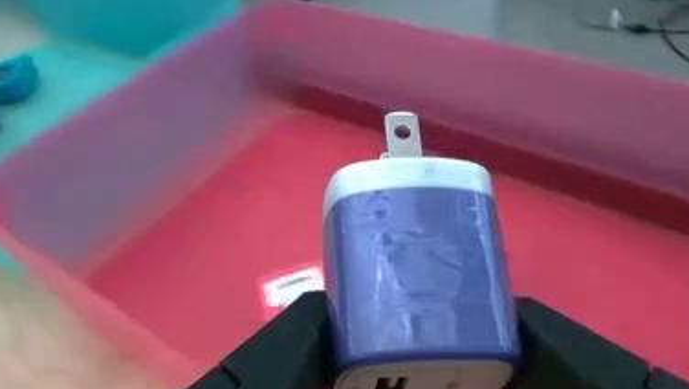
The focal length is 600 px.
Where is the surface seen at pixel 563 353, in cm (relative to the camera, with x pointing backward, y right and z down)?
(-7.8, 2.9, 2.1)

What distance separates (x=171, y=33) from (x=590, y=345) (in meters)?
0.38

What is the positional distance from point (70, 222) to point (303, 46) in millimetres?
148

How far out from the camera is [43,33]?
1.610ft

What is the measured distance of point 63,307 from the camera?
275 millimetres

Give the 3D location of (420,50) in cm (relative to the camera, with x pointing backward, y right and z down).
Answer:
(-28.3, 3.6, -6.7)

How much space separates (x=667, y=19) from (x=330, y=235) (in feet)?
8.71

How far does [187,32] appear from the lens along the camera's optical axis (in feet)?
1.28

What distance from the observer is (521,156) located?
0.925 ft

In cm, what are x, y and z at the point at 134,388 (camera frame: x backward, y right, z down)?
(-23.6, -8.4, 7.8)

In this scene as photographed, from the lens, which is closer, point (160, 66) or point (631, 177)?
point (631, 177)

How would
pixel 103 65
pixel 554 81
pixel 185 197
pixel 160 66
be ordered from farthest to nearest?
1. pixel 103 65
2. pixel 185 197
3. pixel 160 66
4. pixel 554 81

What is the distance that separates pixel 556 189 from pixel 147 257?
0.20 metres

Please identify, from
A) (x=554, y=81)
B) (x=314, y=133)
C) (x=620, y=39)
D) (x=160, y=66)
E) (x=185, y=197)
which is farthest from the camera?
(x=620, y=39)

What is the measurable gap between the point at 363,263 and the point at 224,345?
0.569 ft

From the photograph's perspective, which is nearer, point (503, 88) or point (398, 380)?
point (398, 380)

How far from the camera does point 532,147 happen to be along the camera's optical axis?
0.904 feet

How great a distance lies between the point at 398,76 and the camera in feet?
0.98

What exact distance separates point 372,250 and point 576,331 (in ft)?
0.10

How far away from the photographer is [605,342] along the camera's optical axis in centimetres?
8.1

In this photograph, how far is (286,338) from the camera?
3.30 inches

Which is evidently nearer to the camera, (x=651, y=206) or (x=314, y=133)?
(x=651, y=206)

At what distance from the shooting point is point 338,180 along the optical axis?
0.10m
